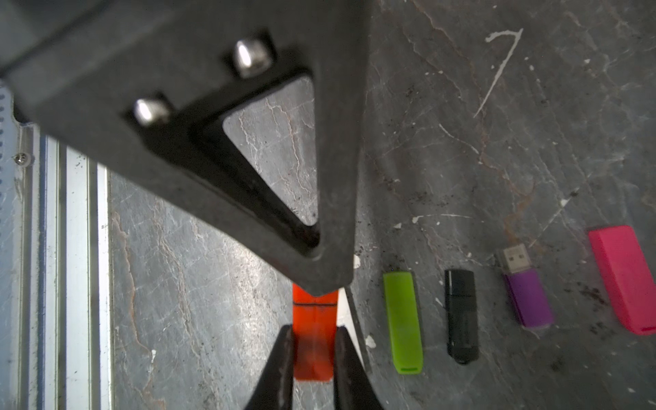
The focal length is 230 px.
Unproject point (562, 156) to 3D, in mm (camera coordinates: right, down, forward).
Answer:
(164, -30, 154)

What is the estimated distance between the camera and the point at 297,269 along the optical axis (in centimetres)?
7.2

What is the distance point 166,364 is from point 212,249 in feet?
0.284

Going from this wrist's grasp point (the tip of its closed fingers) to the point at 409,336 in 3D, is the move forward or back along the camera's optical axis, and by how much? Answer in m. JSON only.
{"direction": "forward", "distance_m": 0.051}

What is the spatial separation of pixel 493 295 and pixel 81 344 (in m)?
0.310

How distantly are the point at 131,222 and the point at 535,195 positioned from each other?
300 mm

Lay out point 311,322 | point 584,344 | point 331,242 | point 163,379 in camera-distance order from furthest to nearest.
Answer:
point 163,379, point 584,344, point 311,322, point 331,242

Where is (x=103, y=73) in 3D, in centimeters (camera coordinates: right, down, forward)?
(-3.8, -2.2, 4.1)

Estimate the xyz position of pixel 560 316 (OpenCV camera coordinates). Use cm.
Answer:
(15.4, 6.5, 14.6)

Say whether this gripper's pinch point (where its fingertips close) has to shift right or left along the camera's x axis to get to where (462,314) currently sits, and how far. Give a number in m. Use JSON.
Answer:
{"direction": "right", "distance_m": 0.091}

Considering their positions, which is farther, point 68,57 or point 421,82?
point 421,82

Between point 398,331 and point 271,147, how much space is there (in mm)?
150

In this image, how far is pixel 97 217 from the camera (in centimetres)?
19.2

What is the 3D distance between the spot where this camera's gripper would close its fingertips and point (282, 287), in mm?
77

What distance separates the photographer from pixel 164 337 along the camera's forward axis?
17.5cm

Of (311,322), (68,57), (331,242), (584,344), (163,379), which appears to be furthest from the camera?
(163,379)

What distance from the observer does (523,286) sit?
0.143 m

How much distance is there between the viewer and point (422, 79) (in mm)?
170

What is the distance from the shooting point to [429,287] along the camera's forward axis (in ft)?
0.514

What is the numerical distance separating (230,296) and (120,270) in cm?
9.6

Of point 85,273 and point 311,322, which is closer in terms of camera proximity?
point 311,322

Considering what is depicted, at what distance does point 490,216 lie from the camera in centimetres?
15.6

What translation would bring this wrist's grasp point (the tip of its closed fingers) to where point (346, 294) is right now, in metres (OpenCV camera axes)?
(0.020, 0.008, 0.068)

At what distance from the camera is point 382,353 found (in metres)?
0.156

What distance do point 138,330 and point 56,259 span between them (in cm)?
9.5

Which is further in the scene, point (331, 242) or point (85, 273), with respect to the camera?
point (85, 273)

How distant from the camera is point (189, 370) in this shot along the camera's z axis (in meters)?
0.170
